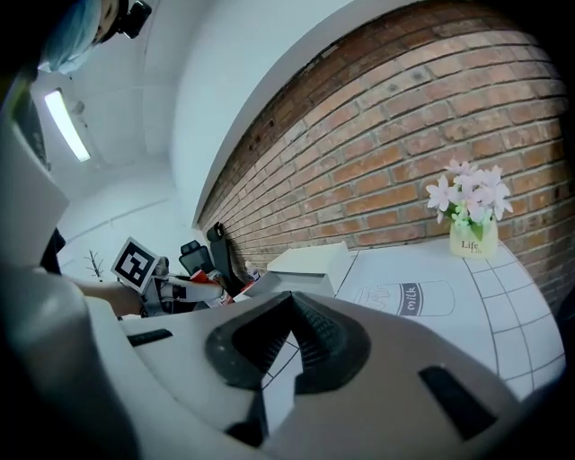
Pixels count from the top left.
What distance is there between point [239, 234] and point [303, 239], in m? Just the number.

0.693

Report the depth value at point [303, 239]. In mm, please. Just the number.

643

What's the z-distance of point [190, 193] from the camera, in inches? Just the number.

55.2

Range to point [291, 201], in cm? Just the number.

61.0

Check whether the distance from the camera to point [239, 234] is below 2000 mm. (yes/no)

yes

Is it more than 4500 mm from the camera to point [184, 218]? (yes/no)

no

